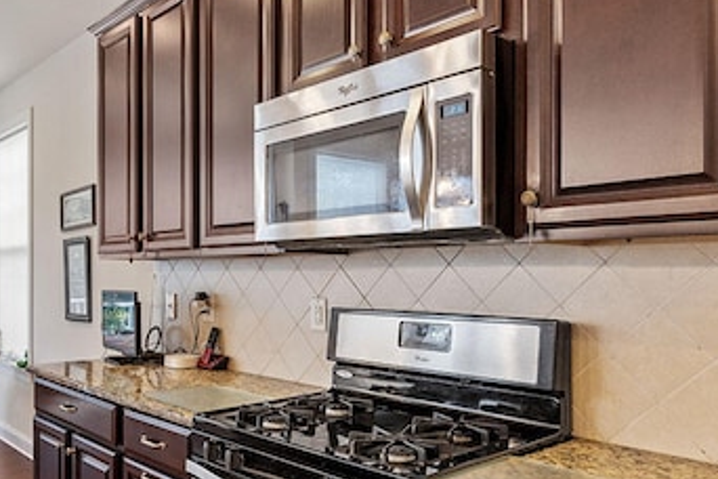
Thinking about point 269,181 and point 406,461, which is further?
point 269,181

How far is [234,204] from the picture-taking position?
2.22 m

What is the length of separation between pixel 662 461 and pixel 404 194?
814 millimetres

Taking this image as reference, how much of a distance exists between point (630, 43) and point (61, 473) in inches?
89.3

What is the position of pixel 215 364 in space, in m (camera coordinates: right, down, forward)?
(-0.59, 0.51, 2.66)

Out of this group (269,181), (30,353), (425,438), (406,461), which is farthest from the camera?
(30,353)

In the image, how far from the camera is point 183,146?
95.7 inches

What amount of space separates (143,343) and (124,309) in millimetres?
244

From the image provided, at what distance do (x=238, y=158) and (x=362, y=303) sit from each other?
63 centimetres

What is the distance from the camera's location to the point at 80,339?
377 centimetres

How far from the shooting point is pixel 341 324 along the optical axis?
2194 mm

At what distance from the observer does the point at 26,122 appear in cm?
445

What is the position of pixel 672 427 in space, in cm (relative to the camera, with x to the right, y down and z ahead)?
(69, 43, 164)

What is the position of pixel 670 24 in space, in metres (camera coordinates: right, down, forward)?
(0.55, -0.39, 1.37)

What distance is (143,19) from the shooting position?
267 centimetres

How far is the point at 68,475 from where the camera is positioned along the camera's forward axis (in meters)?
2.32

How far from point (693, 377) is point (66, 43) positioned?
377 centimetres

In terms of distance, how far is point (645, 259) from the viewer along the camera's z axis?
5.55 feet

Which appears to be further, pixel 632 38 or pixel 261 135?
pixel 261 135

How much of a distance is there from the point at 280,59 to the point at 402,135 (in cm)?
65

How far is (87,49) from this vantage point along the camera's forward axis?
3.81 m

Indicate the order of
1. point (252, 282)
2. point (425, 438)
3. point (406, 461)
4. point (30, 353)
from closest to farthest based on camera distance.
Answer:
point (406, 461) → point (425, 438) → point (252, 282) → point (30, 353)

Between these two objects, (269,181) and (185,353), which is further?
(185,353)
